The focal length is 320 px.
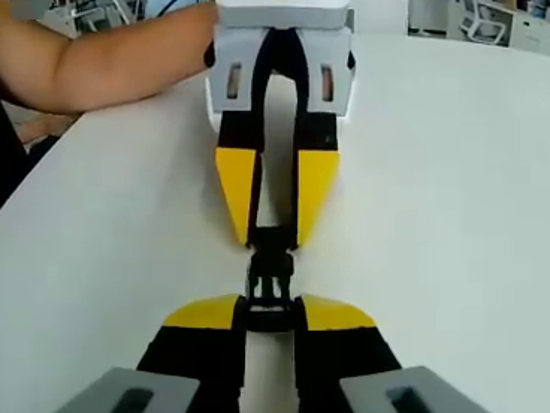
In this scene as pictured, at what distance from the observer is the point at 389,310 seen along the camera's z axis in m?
0.129

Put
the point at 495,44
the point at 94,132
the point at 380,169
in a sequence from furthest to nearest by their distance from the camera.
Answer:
the point at 495,44 → the point at 94,132 → the point at 380,169

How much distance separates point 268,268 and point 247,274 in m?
0.010

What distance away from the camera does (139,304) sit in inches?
5.35

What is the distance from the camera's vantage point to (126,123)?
285mm

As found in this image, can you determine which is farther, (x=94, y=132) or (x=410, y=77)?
(x=410, y=77)

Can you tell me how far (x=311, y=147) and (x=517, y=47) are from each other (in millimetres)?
3093

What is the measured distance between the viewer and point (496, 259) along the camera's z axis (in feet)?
0.457

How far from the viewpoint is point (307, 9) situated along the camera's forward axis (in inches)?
5.04

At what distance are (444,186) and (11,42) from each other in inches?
18.20

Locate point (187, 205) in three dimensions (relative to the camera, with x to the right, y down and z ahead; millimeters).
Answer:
(-53, 0, 188)

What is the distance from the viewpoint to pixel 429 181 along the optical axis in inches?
7.59

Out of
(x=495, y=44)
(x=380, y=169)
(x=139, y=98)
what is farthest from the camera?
(x=495, y=44)

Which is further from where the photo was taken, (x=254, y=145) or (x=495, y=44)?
(x=495, y=44)

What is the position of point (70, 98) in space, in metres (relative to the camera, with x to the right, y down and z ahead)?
(-0.238, -0.118, 0.295)

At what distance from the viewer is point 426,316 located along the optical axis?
0.405ft

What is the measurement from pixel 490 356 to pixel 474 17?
3479 mm

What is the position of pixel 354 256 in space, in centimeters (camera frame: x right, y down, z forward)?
(4.0, 2.6, 15.3)

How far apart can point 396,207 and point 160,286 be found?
0.137 m

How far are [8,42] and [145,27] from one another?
18.7 cm

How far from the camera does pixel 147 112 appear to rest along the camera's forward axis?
11.85 inches

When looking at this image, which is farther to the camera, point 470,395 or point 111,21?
point 111,21

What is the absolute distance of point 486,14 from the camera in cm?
226.7
